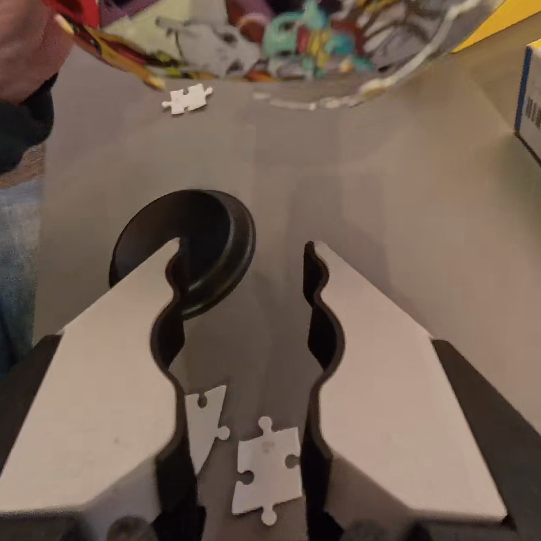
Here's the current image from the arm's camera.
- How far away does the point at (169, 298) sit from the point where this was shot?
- 0.102 meters.
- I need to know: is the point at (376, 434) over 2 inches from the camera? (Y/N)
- Y
